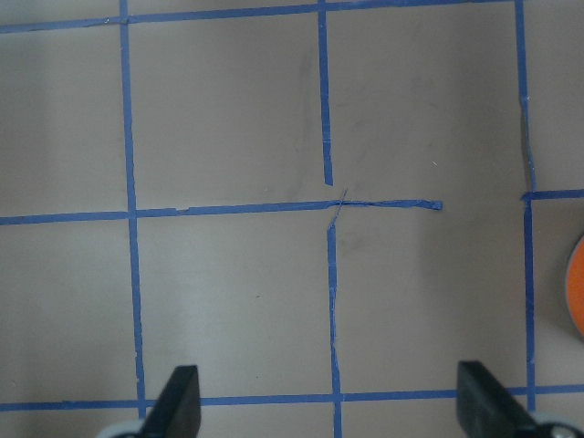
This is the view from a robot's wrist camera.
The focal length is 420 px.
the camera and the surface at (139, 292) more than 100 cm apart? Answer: No
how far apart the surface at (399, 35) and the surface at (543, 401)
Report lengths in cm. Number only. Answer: 47.5
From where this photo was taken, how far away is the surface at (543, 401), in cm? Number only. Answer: 51.2
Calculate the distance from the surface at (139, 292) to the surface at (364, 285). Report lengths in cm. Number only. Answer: 27.7
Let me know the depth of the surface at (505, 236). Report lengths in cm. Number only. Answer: 50.8
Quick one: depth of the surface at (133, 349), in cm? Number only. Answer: 52.5
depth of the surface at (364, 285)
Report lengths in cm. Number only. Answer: 51.4
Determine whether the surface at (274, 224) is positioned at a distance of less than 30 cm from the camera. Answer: No
